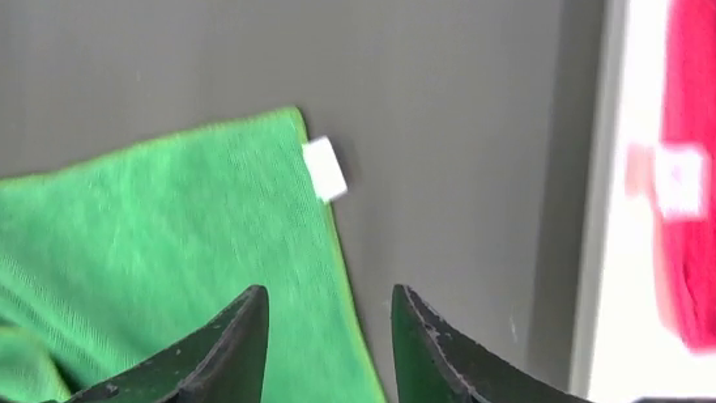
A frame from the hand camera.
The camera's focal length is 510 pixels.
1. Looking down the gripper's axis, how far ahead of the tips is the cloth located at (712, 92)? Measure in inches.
3.3 in.
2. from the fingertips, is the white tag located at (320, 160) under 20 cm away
Yes.
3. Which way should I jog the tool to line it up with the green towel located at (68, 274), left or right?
Left.
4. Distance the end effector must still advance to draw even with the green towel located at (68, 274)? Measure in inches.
3.1 in.
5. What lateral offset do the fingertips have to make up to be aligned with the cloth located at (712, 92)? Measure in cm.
14.6 cm to the right.
